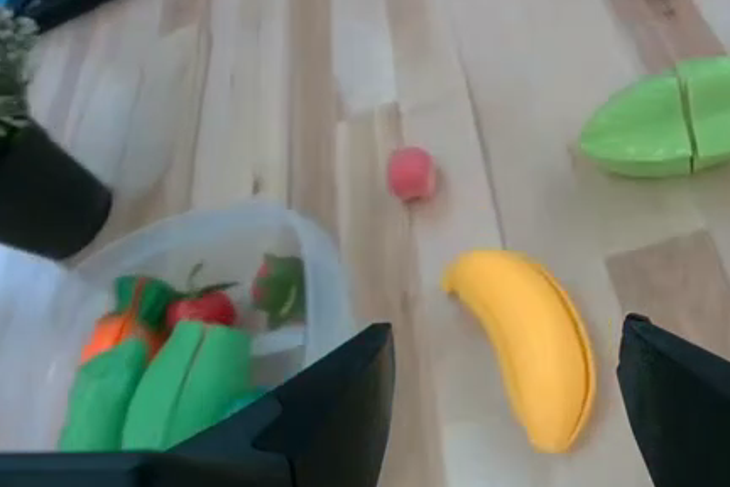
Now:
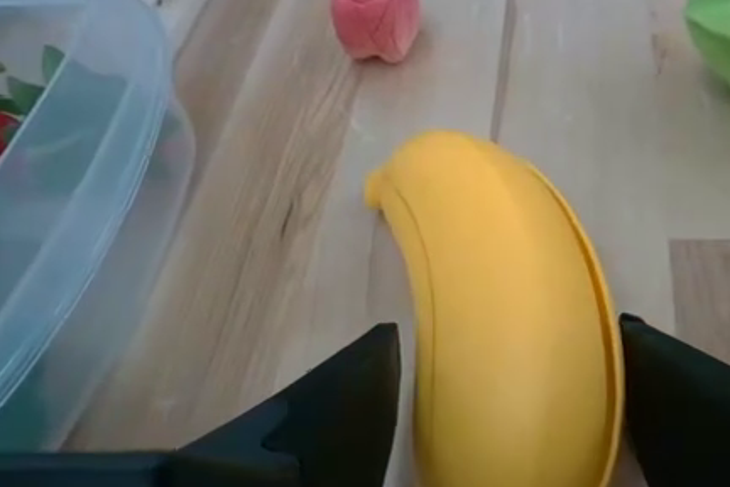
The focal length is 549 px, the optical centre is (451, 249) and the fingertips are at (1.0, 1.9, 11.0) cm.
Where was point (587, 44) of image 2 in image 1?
[532, 161]
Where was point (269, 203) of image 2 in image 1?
[389, 299]
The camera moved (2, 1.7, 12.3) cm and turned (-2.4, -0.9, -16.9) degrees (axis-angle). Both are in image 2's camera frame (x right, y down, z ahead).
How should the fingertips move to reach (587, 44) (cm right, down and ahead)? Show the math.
Match in image 1: (532, 161)
Lens distortion: small
With the camera's turn undone = (532, 161) rotated by (2.4, 0.9, 16.9) degrees = (567, 166)
Shift in y = 166 - 44 = 122 px
Pixels from centre = 166 - 249 = -83 px
Depth = (focal length * move down - pixels from centre * move ahead) / shift = (549 * 1.7 - (-83) * 12.3) / 122 = (933.3 - (-1020.9)) / 122 = 1954.2 / 122 = 16.0 cm
Right of the camera = (x - centre x) * depth / focal length = (587 - 451) * 16.0 / 549 = 4.0 cm
Down from the camera = (y - centre y) * depth / focal length = (44 - 249) * 16.0 / 549 = -6.0 cm
From the fingertips = (right, down, depth) - fingertips = (4.0, -6.0, 16.0) - (1.0, 1.9, 11.0) = (3.0, -7.9, 5.0) cm
Between the fingers? no
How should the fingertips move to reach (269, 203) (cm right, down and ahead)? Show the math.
Match in image 1: (389, 299)
Lens distortion: small
With the camera's turn undone = (389, 299) rotated by (2.4, 0.9, 16.9) degrees = (389, 257)
Shift in x = 389 - 269 = 120 px
Pixels from centre = 389 - 451 = -62 px
Depth = (focal length * move right - pixels from centre * move ahead) / shift = (549 * 2 - (-62) * 12.3) / 120 = (1098 - (-762.6)) / 120 = 1860.6 / 120 = 15.5 cm
Right of the camera = (x - centre x) * depth / focal length = (269 - 451) * 15.5 / 549 = -5.1 cm
Down from the camera = (y - centre y) * depth / focal length = (203 - 249) * 15.5 / 549 = -1.3 cm
From the fingertips = (right, down, depth) - fingertips = (-5.1, -1.3, 15.5) - (1.0, 1.9, 11.0) = (-6.1, -3.2, 4.5) cm
Between the fingers? no
